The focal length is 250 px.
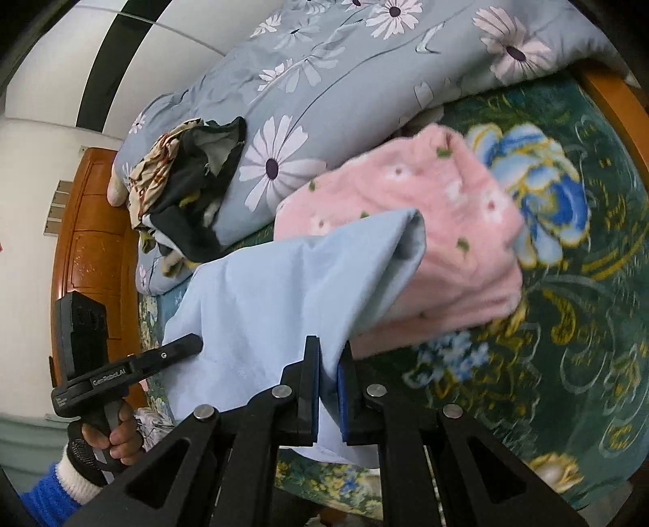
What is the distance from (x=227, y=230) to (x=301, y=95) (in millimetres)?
299

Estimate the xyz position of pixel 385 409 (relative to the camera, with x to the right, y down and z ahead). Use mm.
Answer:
(19, 41, 67)

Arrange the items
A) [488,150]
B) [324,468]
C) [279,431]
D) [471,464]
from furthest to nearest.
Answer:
[324,468], [488,150], [279,431], [471,464]

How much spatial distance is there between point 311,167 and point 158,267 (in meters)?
0.702

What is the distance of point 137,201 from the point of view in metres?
0.445

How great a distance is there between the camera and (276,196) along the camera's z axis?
0.389 m

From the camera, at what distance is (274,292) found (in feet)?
0.512

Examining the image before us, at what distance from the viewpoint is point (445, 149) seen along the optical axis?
197mm

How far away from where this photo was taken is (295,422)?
6.8 centimetres

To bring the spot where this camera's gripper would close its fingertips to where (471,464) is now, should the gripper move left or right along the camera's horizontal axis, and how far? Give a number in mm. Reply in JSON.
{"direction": "right", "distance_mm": 37}

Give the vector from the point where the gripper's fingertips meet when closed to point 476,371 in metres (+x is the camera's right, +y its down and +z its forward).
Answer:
(0.159, 0.064, 0.080)

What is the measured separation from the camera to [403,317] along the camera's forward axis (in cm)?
20.1

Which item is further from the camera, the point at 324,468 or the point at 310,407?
the point at 324,468

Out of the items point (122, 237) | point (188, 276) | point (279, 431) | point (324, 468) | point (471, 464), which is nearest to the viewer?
point (471, 464)

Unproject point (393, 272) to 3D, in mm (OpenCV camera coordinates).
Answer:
(36, -2, 123)

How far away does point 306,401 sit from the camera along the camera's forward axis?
76 mm

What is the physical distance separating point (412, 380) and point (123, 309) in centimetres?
136.5

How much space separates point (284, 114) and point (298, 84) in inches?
2.60

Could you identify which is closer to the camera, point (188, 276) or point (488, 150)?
point (488, 150)

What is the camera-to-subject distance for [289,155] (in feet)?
1.157

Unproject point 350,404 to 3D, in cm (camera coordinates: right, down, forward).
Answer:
(1.0, 4.4, 7.6)

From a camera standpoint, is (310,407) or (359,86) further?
(359,86)

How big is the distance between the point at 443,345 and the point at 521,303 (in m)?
0.096

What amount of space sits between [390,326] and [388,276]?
103mm

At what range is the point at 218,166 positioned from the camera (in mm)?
436

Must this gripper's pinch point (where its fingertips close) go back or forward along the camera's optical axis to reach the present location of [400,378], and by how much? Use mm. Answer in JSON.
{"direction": "forward", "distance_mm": 130}

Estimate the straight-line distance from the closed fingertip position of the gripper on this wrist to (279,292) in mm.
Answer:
46
